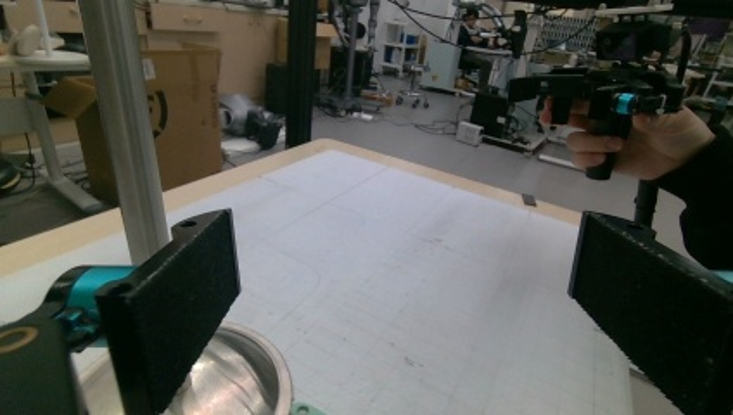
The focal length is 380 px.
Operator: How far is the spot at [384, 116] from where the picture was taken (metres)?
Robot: 3.81
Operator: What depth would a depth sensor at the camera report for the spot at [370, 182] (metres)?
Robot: 0.63
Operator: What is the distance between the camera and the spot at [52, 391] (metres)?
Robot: 0.04
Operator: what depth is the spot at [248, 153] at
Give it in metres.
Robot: 2.41
